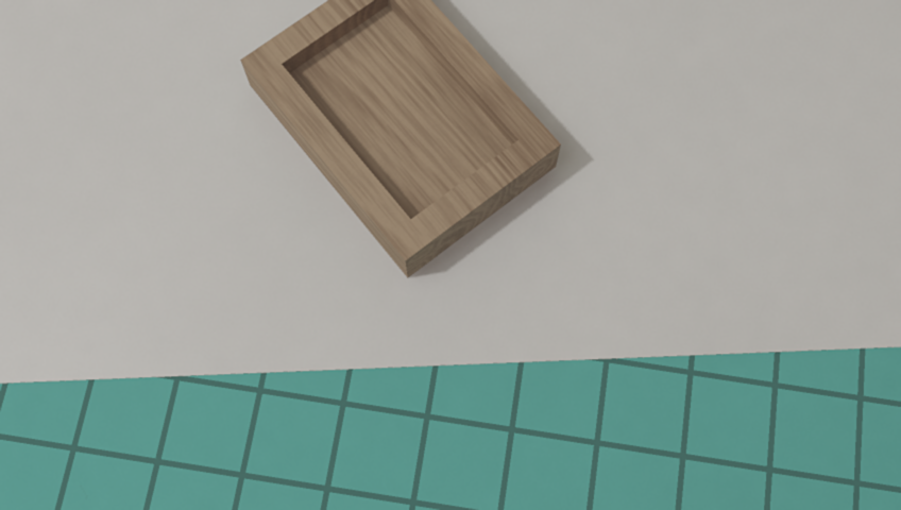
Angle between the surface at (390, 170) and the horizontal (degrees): 0
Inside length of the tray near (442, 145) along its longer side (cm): 6
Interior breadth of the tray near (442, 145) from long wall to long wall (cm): 4
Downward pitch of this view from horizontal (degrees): 72
